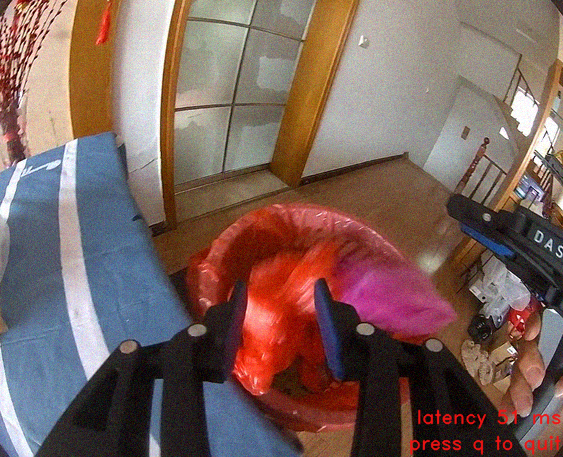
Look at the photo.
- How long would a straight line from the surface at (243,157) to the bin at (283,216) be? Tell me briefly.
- Around 144 centimeters.
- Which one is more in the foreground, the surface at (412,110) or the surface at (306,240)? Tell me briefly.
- It looks like the surface at (306,240) is nearer.
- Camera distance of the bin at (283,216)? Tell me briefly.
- Looks like 31 centimeters.
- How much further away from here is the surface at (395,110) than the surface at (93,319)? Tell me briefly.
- The surface at (395,110) is 194 centimeters farther back.
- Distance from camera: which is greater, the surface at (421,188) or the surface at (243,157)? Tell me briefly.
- The surface at (421,188), it's more distant.
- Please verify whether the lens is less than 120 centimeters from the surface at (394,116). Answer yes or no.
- No
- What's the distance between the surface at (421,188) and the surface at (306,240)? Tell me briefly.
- Close to 303 centimeters.
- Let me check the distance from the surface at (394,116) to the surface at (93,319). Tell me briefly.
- ~279 centimeters
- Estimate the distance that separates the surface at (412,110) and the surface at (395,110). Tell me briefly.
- The distance is about 56 centimeters.
